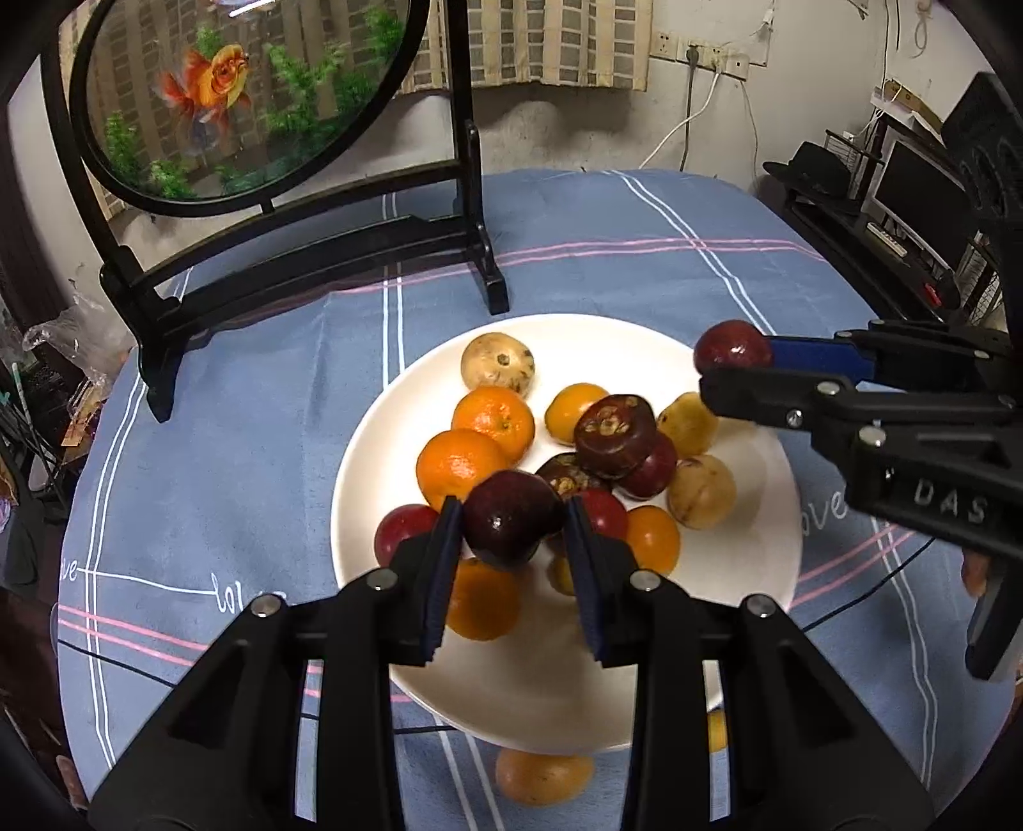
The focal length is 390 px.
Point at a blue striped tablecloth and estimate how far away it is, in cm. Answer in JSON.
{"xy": [243, 410], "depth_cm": 25.6}
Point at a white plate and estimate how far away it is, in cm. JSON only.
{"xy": [760, 563], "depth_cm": 17.0}
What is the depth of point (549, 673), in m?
0.156
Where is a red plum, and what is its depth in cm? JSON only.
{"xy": [733, 348], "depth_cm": 12.0}
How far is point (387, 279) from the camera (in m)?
0.349
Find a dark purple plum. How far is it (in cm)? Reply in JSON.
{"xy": [512, 526], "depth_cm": 10.8}
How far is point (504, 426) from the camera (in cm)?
19.8
